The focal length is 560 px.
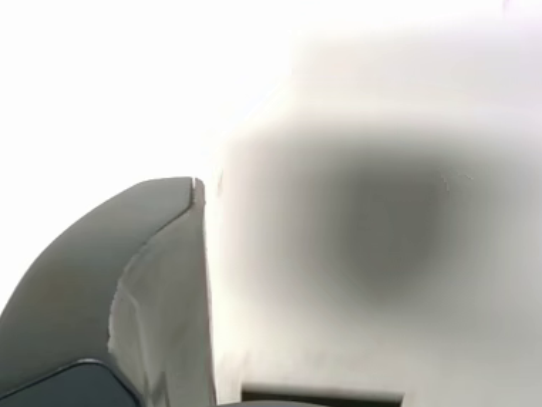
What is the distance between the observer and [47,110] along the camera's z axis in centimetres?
27.9

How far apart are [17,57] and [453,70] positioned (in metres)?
0.209

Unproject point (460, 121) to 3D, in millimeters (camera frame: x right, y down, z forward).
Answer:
(88, -38, 277)

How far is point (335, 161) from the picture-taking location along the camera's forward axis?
11.24 inches

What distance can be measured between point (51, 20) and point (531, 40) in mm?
219

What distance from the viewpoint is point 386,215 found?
29.6 centimetres

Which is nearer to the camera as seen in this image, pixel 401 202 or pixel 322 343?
pixel 401 202

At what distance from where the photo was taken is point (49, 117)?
28.0 centimetres

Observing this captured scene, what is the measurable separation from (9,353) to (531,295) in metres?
0.296

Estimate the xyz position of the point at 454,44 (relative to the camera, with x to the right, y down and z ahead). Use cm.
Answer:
(8.0, -7.0, 26.4)

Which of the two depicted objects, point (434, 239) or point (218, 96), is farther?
point (434, 239)

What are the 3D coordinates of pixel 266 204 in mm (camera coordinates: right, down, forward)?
(-3, 1, 295)

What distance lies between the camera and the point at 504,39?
26.3 cm

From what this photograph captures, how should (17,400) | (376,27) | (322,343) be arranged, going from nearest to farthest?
(17,400)
(376,27)
(322,343)

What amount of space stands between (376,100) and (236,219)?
0.092 metres

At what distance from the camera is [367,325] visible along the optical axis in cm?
32.1

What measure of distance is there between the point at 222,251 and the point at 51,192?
3.95 inches

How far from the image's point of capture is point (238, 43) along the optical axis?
265 millimetres

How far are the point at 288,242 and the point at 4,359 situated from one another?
23.7 centimetres

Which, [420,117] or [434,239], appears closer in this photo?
[420,117]

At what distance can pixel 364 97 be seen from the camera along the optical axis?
273mm

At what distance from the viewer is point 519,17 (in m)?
0.259

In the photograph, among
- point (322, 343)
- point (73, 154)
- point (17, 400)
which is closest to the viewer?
point (17, 400)
